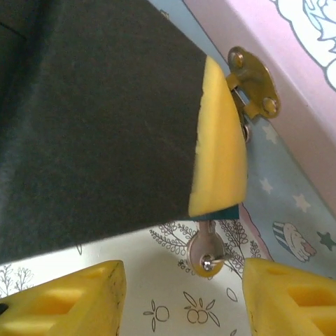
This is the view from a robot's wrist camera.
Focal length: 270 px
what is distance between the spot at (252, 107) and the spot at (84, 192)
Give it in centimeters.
5.8 cm

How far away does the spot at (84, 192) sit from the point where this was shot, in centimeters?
4.2 cm

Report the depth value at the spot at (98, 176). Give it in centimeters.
4.4 cm

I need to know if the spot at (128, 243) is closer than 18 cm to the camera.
yes

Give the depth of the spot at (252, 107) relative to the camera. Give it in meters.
0.080 m

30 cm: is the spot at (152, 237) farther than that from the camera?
no

